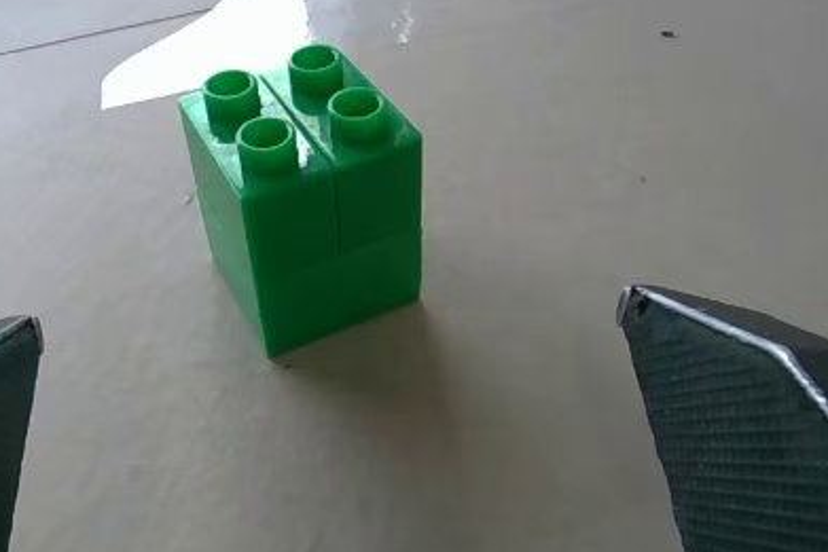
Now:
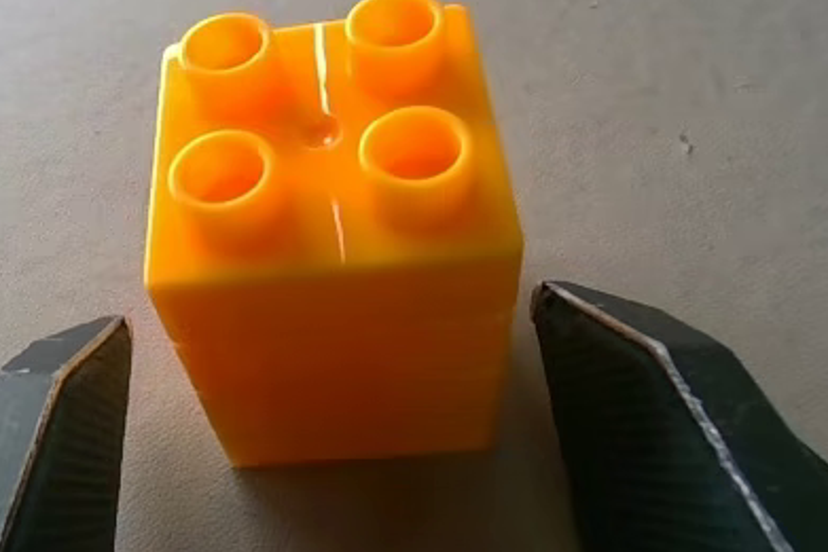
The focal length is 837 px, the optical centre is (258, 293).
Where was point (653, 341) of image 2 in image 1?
on the gripper
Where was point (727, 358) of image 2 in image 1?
on the gripper
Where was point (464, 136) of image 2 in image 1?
moved
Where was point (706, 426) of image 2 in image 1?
on the gripper
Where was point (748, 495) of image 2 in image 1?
on the gripper
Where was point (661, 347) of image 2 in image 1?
on the gripper
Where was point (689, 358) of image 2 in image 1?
on the gripper
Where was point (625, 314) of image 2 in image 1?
on the gripper
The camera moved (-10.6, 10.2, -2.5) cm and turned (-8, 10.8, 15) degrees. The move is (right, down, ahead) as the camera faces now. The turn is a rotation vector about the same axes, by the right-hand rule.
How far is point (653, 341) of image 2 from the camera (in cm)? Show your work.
Match in image 1: it moves with the camera, so can't triangulate
Estimated depth ≈ 7.7 cm
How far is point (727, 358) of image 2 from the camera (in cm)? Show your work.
Match in image 1: it moves with the camera, so can't triangulate
Estimated depth ≈ 7.2 cm
